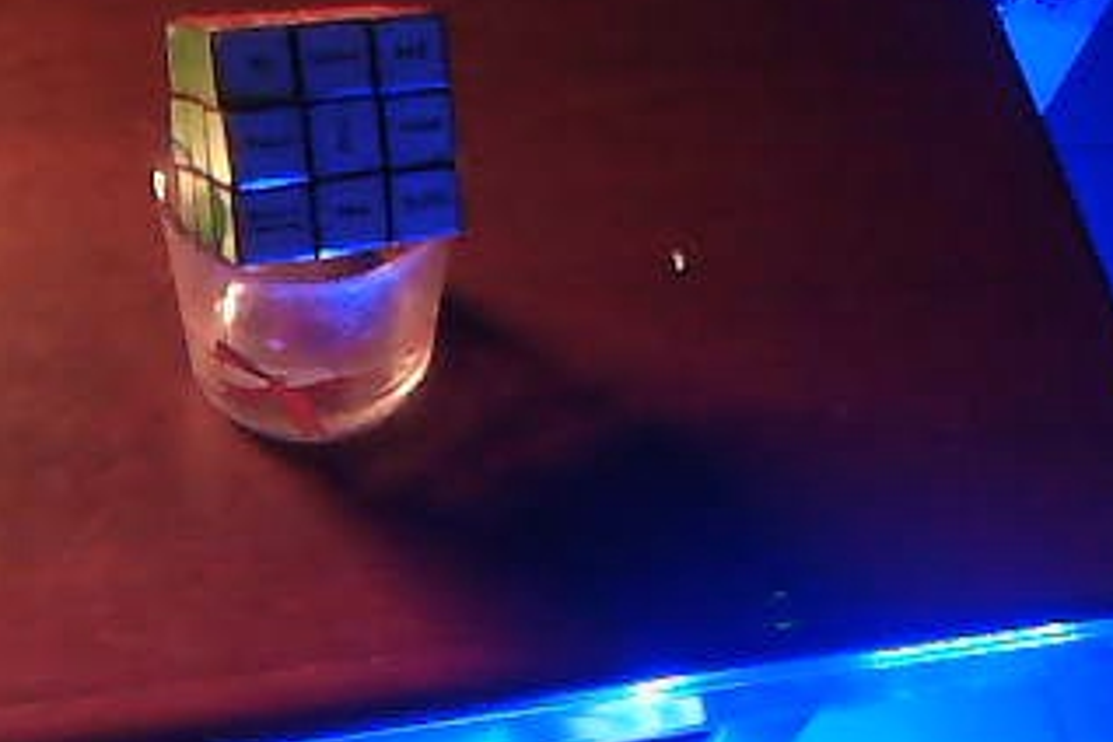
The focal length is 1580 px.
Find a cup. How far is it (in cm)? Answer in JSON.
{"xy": [313, 348], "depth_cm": 43.9}
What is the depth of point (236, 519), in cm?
46.5
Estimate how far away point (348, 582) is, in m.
0.460
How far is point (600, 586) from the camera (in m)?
0.474
